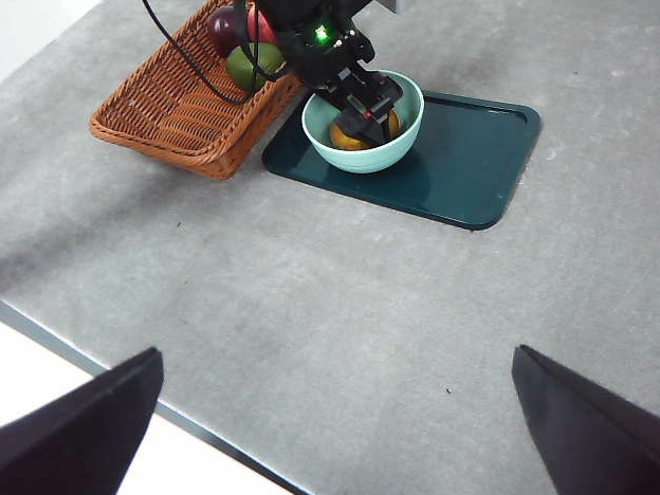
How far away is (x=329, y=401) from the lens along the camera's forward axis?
372 mm

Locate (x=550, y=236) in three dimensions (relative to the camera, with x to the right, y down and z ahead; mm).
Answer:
(191, -10, 413)

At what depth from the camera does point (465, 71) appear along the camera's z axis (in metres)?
0.555

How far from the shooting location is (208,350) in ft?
1.371

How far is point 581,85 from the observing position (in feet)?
1.657

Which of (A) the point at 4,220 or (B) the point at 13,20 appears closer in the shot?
(A) the point at 4,220

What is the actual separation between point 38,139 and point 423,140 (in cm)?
51.3

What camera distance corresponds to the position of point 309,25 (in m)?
0.384

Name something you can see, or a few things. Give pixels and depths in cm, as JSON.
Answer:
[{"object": "pale floor", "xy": [24, 378], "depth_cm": 44.3}]

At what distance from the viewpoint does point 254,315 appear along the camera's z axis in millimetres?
428

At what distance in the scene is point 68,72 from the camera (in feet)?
2.412

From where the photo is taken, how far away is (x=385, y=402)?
1.190ft

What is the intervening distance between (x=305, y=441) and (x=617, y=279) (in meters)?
0.276

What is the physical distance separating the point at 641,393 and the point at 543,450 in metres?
0.284

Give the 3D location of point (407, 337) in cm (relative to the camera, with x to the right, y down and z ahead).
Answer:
(6.3, 7.4, 38.8)

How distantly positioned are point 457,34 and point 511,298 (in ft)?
1.221

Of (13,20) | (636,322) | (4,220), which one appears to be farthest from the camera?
(13,20)

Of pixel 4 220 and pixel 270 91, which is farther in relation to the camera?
pixel 4 220
